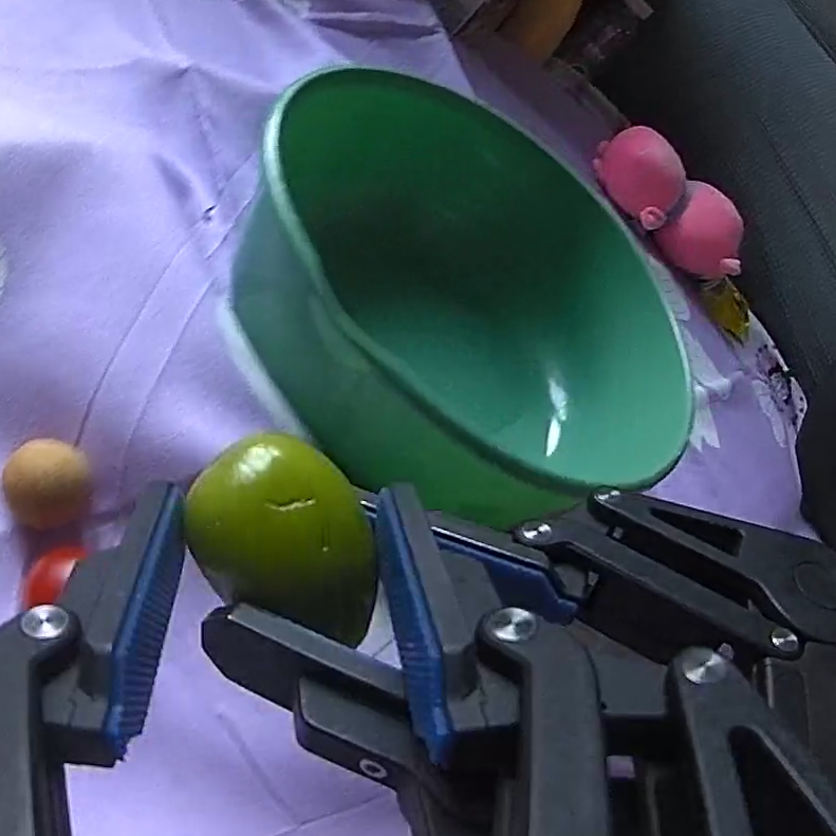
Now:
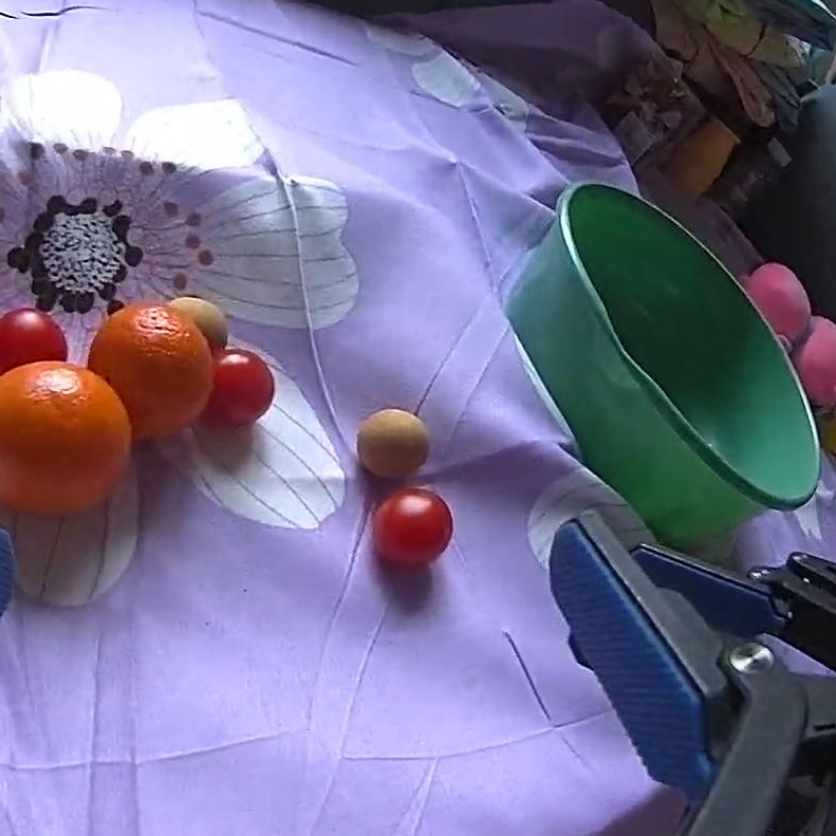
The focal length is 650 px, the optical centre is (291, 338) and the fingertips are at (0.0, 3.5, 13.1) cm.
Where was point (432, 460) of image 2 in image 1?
[103, 495]
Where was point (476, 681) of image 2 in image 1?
[184, 779]
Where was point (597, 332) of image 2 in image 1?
[308, 290]
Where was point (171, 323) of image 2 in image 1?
out of view
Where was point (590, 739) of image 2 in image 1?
[351, 832]
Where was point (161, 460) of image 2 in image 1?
out of view
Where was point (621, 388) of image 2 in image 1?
[347, 367]
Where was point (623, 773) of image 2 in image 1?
out of view
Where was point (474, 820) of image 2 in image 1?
out of view
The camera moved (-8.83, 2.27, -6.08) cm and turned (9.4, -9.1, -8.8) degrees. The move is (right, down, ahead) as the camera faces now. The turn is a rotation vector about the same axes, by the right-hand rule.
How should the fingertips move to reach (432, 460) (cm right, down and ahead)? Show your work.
In image 1: (103, 495)
Lens distortion: small
Without the rotation = (103, 495) rotated by (-9.4, 9.1, 8.8) degrees = (174, 581)
Shift in x = 174 - 432 = -258 px
Pixels from centre = 174 - 291 = -117 px
Depth = (focal length × move right - pixels from centre × move ahead) / shift = (650 × (-8.83) - (-117) × (-6.08)) / (-258) = (-5739.5 - 711.36) / (-258) = -6450.86 / (-258) = 25.0 cm
Right of the camera ≈ 5.6 cm
Down from the camera ≈ 4.8 cm
Offset = (right, down, depth) - fingertips = (5.6, 4.8, 25.0) - (0.0, 3.5, 13.1) = (5.6, 1.3, 11.9) cm
If I closed now, would that point be between the fingertips? no
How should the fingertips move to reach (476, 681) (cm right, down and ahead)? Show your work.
In image 1: (184, 779)
Lens distortion: too large to triangulate
Depth ≈ 18.3 cm
Right of the camera ≈ 6.0 cm
Down from the camera ≈ 11.1 cm
Offset = (right, down, depth) - fingertips = (6.0, 11.1, 18.3) - (0.0, 3.5, 13.1) = (6.0, 7.6, 5.2) cm
If I closed now, would that point be between the fingertips? no
